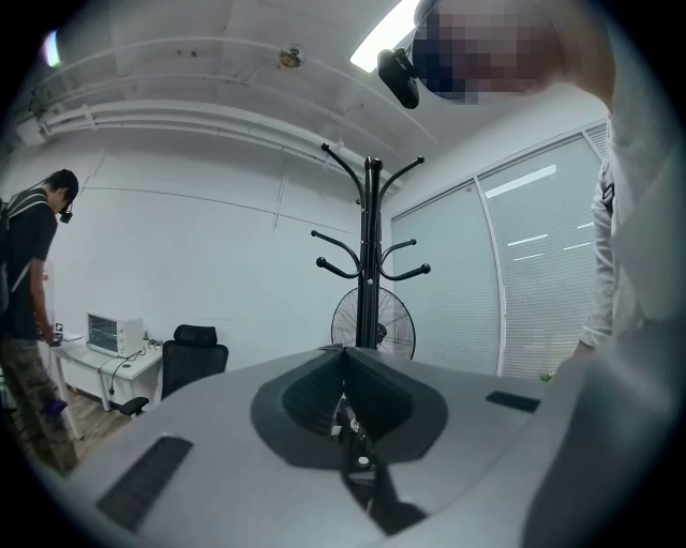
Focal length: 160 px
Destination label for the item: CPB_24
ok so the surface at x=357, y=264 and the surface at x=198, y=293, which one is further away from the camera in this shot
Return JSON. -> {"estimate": "surface at x=198, y=293"}
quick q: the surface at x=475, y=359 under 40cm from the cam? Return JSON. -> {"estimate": false}
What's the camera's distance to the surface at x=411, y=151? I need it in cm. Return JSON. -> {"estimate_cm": 179.0}
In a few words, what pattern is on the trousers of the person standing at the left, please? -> A camouflage-like pattern.
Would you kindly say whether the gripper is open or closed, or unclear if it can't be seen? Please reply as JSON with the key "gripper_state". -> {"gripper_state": "unclear"}
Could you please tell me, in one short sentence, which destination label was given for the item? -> The destination label given is CPB_24.
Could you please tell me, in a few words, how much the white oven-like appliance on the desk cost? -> Sorry, the photo can't show that.
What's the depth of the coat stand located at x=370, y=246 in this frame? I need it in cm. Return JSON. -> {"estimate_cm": 37.6}
